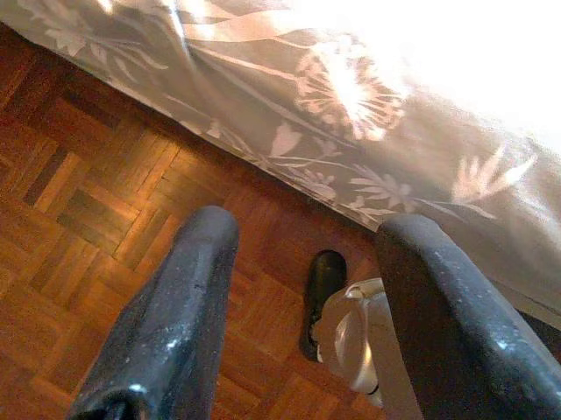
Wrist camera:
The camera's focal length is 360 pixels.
Prompt: How far is the surface at [419, 386] from me, looking through this camera? No need to be exact. Say it as you would aloud.
Response: eight centimetres

Prompt: I want to know how far the floor located at [78, 202] is from the camera. No need to be exact. Say it as you would aloud.
Response: sixty-nine centimetres

Prompt: Depth estimate for the surface at [181, 178], please. No need to be exact. Say it as you would aloud.
Response: sixty-nine centimetres

Prompt: Quick sanity check: the surface at [263, 393] more than 130 centimetres out from the camera?
Response: no

Prompt: does the surface at [244, 121] sit closer to the lens than the surface at [20, 256] does
Response: yes

Prompt: Which is further into the scene, the surface at [56, 229] or the surface at [498, 52]?
Response: the surface at [56, 229]

Prompt: How far is the surface at [56, 229] located from the surface at [244, 121]? No need to be exact. Say it as you would aloud.
Response: fifty-five centimetres

